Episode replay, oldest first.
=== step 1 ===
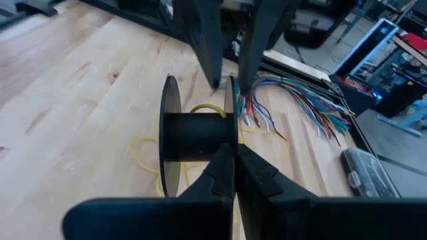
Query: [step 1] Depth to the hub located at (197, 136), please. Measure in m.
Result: The camera depth at the hub located at (197, 136) is 0.120 meters.
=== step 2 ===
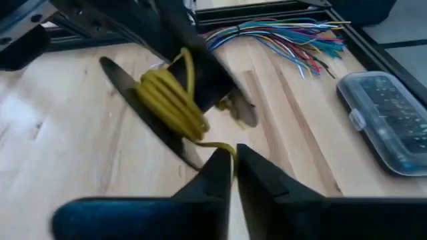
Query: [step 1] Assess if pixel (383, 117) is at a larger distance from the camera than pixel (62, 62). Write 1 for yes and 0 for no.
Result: 1
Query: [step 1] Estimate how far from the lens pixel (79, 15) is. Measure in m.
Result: In camera coordinates, pixel (79, 15) has a depth of 0.448 meters.
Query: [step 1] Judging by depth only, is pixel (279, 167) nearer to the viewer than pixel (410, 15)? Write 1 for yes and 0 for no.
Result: 1
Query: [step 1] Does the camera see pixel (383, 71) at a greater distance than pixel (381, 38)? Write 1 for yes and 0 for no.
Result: 1
